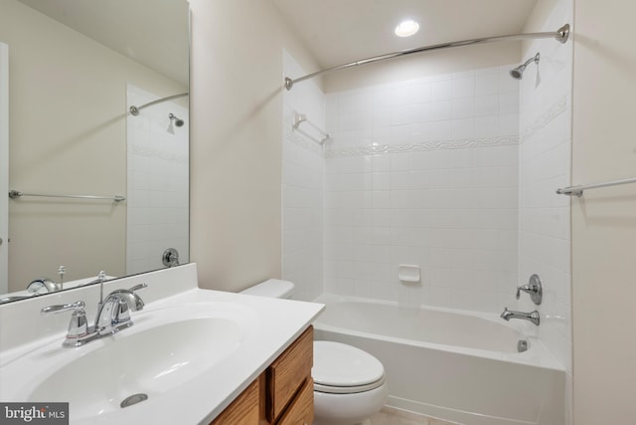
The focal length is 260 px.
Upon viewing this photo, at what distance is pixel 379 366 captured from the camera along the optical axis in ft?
4.17

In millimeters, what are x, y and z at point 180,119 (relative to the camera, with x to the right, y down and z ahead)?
(-557, -374, 1057)

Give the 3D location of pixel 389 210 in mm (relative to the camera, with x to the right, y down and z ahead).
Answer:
(622, -17, 2285)

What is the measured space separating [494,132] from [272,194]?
174 centimetres

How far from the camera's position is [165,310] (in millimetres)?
844

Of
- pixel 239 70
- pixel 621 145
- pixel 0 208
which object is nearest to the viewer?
pixel 0 208

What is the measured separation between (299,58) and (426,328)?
7.76 feet

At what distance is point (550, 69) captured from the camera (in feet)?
4.88

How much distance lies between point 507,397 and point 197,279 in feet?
5.52

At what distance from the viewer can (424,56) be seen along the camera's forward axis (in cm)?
215

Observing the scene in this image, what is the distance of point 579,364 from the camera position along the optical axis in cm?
118

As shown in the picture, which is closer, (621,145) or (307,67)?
(621,145)

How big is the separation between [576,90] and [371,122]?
4.44 feet

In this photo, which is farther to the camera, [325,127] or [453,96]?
[325,127]

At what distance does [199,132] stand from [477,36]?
2.15 m

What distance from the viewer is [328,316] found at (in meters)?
2.20

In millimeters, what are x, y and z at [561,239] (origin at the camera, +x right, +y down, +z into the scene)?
(1253, 138, 1341)

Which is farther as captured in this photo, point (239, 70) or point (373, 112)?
point (373, 112)

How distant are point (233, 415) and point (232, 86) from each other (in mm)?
1338

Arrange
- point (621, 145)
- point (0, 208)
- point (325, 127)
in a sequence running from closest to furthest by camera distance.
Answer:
point (0, 208) < point (621, 145) < point (325, 127)

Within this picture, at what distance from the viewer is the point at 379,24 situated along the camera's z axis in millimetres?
1826

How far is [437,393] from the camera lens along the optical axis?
150 centimetres

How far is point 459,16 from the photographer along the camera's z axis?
5.74 feet
